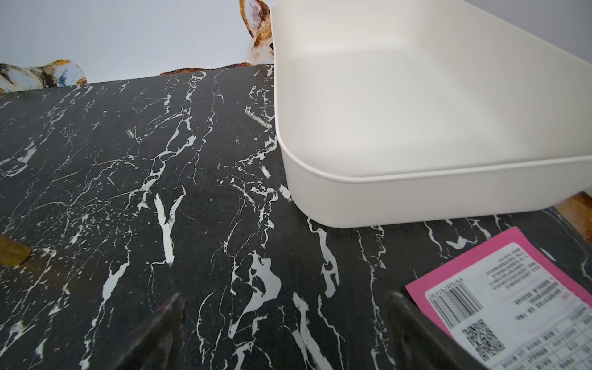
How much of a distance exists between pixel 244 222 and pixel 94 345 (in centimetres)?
13.1

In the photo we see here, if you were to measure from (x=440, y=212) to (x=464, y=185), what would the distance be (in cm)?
3.6

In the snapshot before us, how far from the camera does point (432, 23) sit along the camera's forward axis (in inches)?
12.60

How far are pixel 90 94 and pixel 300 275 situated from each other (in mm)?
453

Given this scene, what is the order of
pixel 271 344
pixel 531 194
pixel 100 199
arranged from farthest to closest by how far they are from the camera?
pixel 100 199 → pixel 531 194 → pixel 271 344

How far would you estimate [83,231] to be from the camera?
201mm

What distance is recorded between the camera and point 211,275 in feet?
0.554

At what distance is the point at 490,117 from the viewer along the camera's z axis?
23.9 cm

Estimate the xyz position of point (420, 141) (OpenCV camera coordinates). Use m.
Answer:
(0.152, -0.048, 0.236)

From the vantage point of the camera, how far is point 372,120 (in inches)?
10.33

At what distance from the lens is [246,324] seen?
148 mm

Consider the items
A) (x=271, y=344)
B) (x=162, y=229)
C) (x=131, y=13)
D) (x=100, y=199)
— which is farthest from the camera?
(x=131, y=13)

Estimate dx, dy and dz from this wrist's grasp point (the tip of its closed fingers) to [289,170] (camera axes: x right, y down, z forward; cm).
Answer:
(0.1, -6.2, 5.3)

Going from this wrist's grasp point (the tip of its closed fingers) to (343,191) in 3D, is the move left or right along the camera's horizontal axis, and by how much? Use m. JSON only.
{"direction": "right", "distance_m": 0.035}

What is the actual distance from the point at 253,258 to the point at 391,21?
42.4 centimetres

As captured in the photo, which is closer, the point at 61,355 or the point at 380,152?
the point at 61,355

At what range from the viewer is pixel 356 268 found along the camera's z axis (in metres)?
0.164

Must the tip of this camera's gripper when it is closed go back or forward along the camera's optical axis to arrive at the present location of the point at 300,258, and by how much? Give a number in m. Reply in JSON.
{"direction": "forward", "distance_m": 0.076}

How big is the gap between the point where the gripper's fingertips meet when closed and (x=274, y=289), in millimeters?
69

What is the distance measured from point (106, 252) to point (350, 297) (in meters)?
0.213

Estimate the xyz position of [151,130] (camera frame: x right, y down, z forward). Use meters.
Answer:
(-0.187, -0.073, 0.286)

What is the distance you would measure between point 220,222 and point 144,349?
13.2cm

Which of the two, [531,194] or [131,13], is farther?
[131,13]

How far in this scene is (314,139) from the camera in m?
0.252

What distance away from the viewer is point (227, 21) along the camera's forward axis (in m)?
0.352

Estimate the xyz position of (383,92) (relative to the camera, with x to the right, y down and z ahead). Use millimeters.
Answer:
(138, -127, 295)
